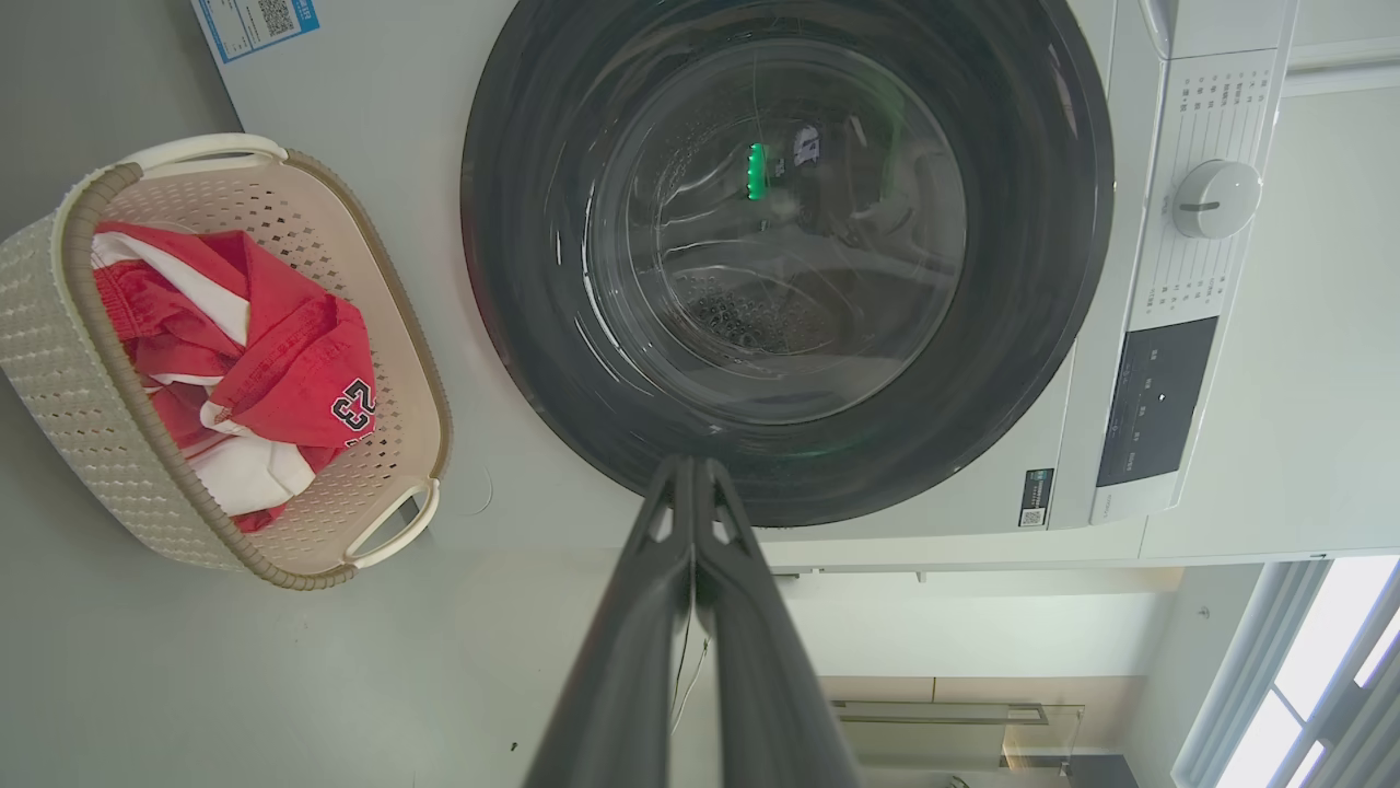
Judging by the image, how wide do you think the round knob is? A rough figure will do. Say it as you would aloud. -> Two inches.
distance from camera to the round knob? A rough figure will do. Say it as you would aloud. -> Fourteen inches.
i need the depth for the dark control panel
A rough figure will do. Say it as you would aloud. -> Eighteen inches.
